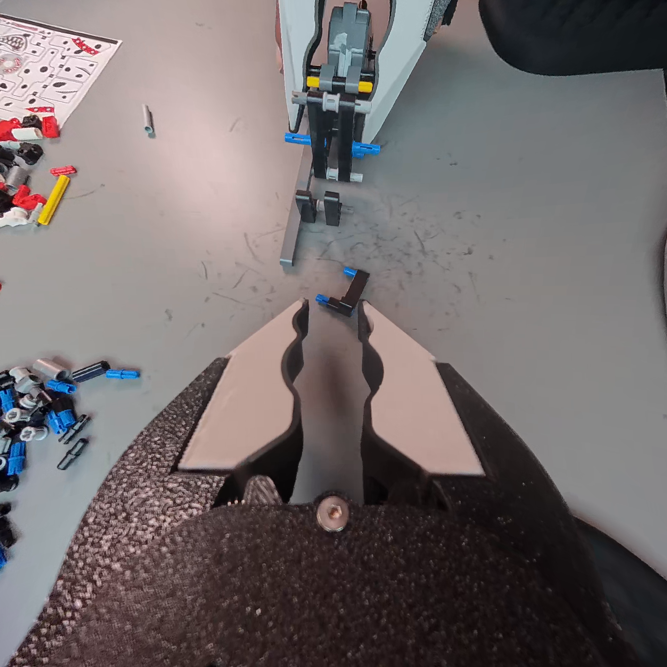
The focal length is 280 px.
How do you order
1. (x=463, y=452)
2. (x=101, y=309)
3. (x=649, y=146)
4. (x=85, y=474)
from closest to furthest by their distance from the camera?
1. (x=463, y=452)
2. (x=85, y=474)
3. (x=101, y=309)
4. (x=649, y=146)

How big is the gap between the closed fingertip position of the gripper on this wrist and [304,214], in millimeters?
69

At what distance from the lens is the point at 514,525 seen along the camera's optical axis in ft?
0.176

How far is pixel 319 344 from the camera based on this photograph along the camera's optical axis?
0.551ft

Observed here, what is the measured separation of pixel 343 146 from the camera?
158 mm

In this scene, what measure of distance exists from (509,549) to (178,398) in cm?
8.5

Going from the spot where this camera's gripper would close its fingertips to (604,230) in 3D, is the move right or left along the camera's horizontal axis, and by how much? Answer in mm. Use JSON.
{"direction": "right", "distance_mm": 181}

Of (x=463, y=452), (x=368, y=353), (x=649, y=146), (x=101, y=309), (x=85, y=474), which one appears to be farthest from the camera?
(x=649, y=146)

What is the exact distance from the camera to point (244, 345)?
0.104 m

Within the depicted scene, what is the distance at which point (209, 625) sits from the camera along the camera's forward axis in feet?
0.130

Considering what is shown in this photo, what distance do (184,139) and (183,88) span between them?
5.4 centimetres

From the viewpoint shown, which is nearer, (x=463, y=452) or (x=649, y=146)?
(x=463, y=452)

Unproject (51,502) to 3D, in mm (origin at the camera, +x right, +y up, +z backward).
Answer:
(-146, -88, -145)

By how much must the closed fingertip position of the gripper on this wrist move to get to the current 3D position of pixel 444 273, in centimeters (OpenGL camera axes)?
(7.1, 2.4, -2.7)

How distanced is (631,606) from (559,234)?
0.637 feet

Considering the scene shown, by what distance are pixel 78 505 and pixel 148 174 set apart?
21.3 centimetres

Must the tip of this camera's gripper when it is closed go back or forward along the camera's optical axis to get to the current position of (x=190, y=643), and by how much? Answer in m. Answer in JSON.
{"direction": "back", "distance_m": 0.115}

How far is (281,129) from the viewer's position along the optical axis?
21.4 cm

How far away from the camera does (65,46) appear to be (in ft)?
0.786

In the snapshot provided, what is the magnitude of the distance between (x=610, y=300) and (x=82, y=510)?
1.054 ft

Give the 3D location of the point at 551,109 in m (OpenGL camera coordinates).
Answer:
(0.168, 0.172, -0.215)

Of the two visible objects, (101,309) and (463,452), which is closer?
(463,452)

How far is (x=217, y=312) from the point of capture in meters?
0.174

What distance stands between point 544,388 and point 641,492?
6.5 centimetres

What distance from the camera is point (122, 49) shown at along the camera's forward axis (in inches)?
9.41

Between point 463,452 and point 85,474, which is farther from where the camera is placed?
point 85,474

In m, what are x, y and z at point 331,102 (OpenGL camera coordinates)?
(-0.001, 0.112, -0.136)
